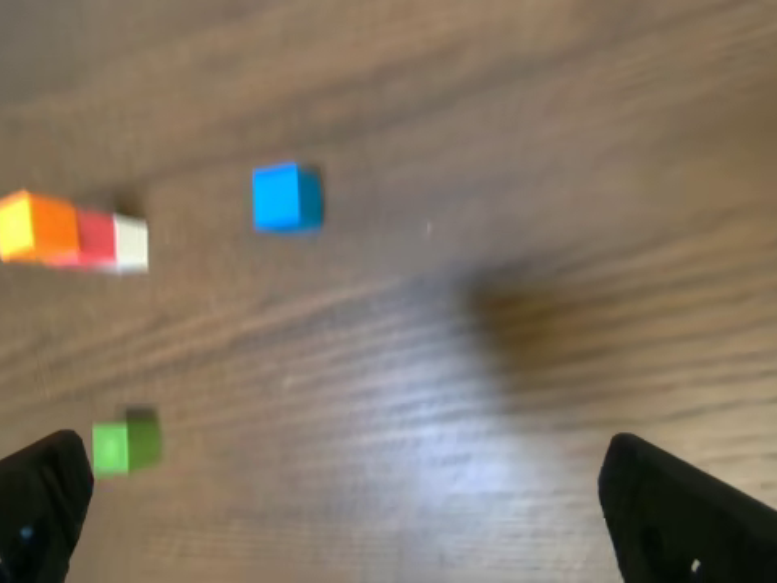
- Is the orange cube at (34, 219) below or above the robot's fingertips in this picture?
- The orange cube at (34, 219) appears above the robot's fingertips in the picture.
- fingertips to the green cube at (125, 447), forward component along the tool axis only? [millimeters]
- Something like 124 millimeters.
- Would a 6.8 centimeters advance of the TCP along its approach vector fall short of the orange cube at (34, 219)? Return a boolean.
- True
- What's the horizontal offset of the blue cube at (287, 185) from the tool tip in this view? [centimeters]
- For the blue cube at (287, 185): 4.2 centimeters left.
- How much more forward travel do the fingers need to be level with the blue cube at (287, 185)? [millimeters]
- The blue cube at (287, 185): 186 millimeters.
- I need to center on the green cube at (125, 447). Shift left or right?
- Easy: left.
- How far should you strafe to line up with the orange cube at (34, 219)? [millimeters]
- 167 millimeters left, roughly.
